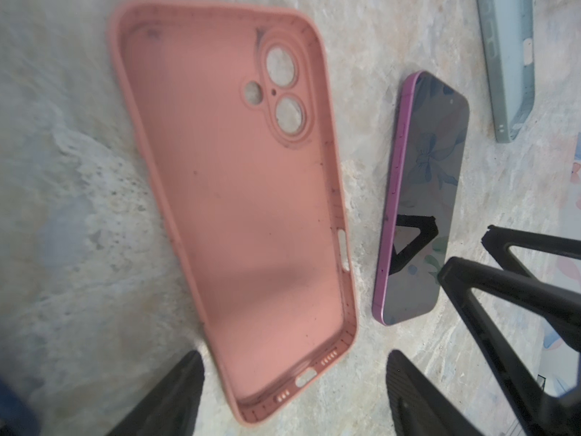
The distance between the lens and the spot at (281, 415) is 12.4 centimetres.
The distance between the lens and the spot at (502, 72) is 20.0 centimetres.
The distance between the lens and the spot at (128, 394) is 8.5 centimetres.
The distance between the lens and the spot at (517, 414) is 9.9 centimetres.
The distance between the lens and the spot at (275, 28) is 10.1 centimetres.
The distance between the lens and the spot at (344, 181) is 13.1 centimetres.
